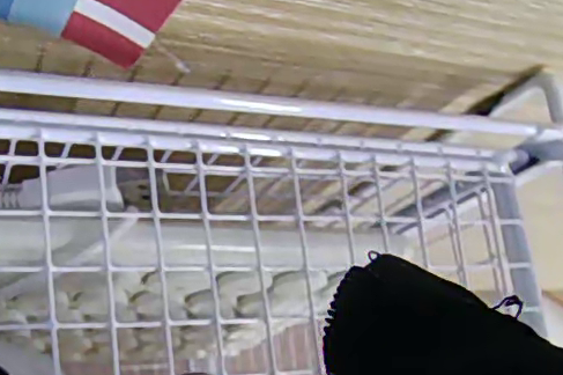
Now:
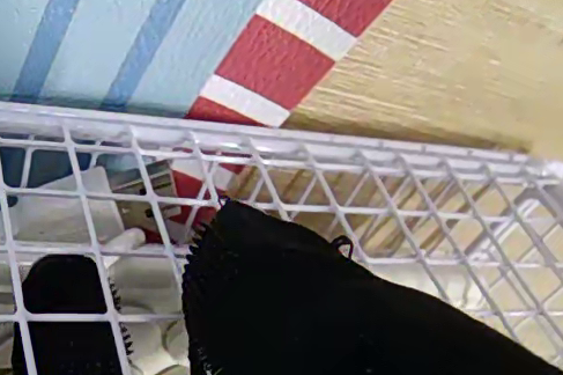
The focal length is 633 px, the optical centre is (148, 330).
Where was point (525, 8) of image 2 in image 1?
out of view
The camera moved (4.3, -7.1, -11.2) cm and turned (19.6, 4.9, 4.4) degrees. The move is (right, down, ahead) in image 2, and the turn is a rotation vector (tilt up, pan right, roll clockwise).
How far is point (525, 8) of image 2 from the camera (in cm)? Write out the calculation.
Match in image 1: out of view, so can't triangulate
Depth ~ 12.3 cm
